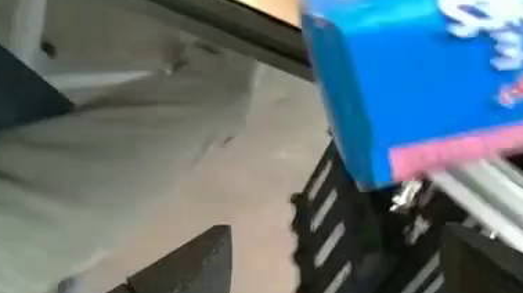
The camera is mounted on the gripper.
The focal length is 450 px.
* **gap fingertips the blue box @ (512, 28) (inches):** 2.4
